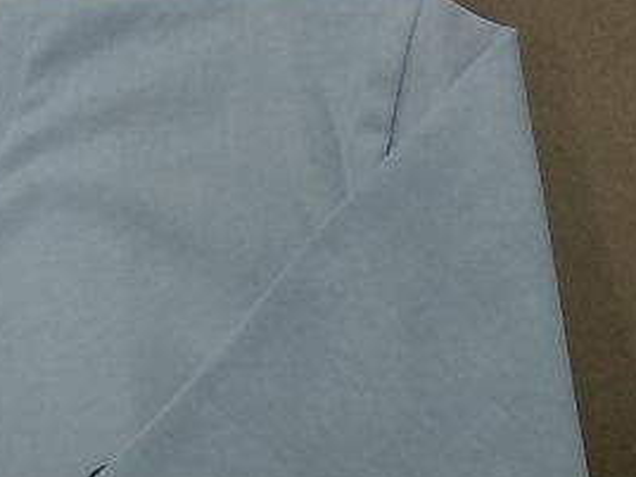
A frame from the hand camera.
Question: Which lies at a shorter distance from the camera: point <466, 107> or point <93, 60>? Use a full sentence.
Answer: Of point <466, 107> and point <93, 60>, the one in front from the camera's view is point <466, 107>.

Question: Tell me if point <212, 74> is farther away than point <454, 195>. Write 1 for yes and 0 for no.
Answer: 1

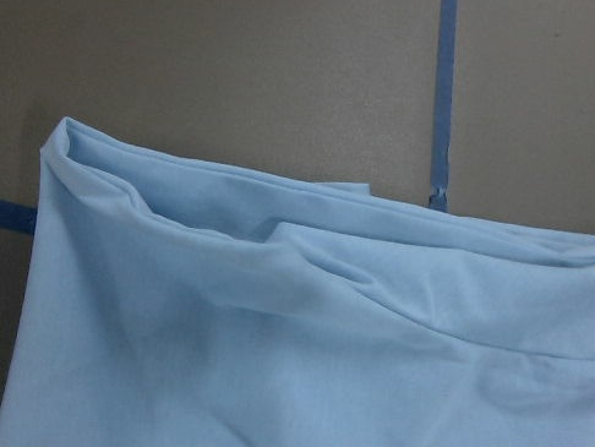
Question: Which lies at a shorter distance from the camera: point <154, 191> or point <549, 91>? Use a full sentence.
Answer: Of point <154, 191> and point <549, 91>, the one in front from the camera's view is point <154, 191>.

Question: Tell me if point <164, 382> is farther away than point <378, 240>. Write 1 for yes and 0 for no.
Answer: 0

